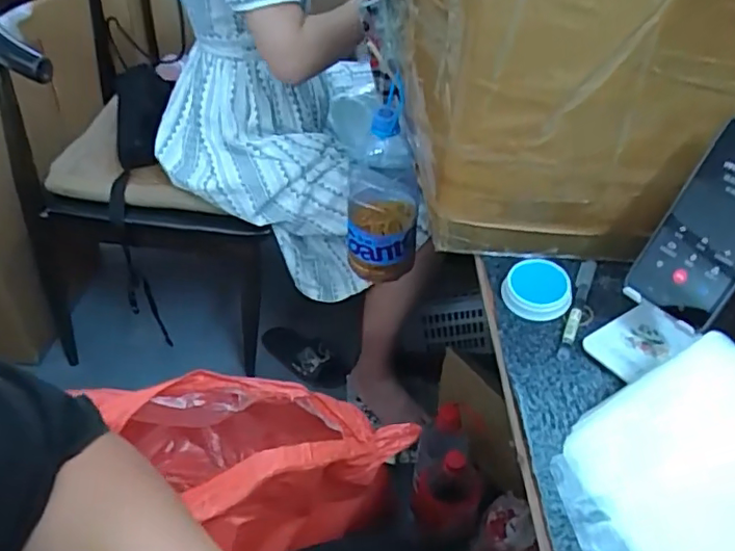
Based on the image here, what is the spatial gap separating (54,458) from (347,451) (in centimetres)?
31.2

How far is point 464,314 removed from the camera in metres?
1.25

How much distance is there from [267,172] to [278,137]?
62 millimetres

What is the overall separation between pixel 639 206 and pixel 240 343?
1.06m

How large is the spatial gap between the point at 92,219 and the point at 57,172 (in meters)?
0.12

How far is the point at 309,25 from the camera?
879mm

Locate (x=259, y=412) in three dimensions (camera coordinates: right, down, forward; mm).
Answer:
(-142, 181, 793)

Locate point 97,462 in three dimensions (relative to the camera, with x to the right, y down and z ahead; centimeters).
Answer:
(-15.4, 10.7, 35.1)

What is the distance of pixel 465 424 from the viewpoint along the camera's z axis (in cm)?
90.6

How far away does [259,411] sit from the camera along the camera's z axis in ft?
2.60

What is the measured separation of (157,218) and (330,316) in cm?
43.9

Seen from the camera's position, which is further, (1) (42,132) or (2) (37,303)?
(2) (37,303)

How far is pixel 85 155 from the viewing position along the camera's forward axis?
3.756ft

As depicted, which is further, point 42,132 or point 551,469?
point 42,132

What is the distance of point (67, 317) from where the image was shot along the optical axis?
1221 mm

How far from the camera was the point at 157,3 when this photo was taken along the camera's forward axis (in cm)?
156.5

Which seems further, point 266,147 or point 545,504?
point 266,147

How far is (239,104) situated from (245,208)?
180 millimetres

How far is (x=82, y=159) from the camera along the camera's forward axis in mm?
1136

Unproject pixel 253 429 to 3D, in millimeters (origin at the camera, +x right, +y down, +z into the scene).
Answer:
(-154, 210, 814)

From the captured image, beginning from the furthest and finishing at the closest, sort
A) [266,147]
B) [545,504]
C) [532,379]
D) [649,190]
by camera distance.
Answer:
[266,147], [649,190], [532,379], [545,504]

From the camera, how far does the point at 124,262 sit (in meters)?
1.15

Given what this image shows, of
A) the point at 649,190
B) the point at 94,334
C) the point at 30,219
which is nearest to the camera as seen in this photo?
the point at 649,190
